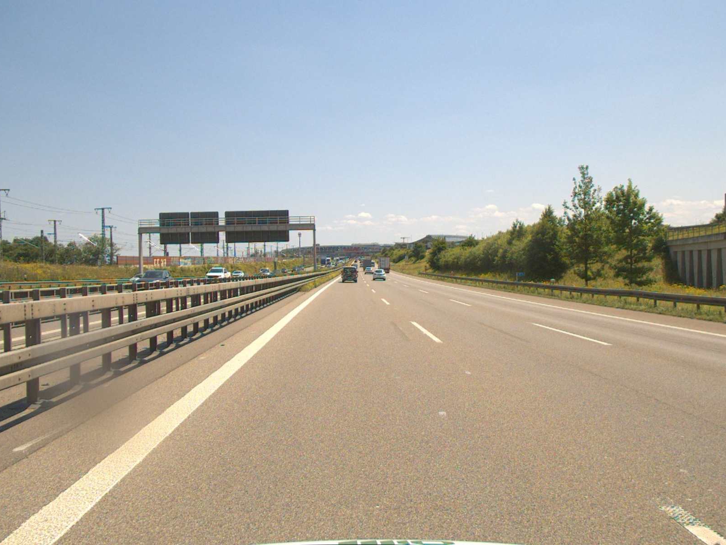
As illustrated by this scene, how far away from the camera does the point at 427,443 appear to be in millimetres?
6586

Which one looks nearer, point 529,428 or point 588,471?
point 588,471

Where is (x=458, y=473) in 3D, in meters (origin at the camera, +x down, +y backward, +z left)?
(1.48, -5.67, -0.74)

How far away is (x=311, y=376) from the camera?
10.7 m

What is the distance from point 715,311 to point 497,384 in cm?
1824

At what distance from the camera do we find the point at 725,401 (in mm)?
8893

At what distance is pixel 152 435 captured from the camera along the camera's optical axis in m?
6.78

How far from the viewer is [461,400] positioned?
8.80 meters

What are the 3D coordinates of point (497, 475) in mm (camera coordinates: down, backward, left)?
(1472, -5590, -1025)

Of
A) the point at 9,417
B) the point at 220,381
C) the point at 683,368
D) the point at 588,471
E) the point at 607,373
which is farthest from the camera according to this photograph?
the point at 683,368

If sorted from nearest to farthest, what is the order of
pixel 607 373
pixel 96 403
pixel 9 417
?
1. pixel 9 417
2. pixel 96 403
3. pixel 607 373

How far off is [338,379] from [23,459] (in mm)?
5043

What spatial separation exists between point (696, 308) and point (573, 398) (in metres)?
19.8

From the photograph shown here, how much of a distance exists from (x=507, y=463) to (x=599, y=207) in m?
61.5

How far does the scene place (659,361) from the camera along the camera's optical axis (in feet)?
42.5

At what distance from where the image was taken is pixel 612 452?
6.33m

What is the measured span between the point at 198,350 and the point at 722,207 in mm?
76104

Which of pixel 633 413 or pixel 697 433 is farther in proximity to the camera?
pixel 633 413

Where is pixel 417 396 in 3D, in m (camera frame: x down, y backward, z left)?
(1.47, -9.16, -0.68)

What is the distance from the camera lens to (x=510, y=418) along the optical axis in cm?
781

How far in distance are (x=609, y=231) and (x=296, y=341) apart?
4594 centimetres

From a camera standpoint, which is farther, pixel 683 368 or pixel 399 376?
pixel 683 368

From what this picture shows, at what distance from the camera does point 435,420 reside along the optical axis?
24.9ft
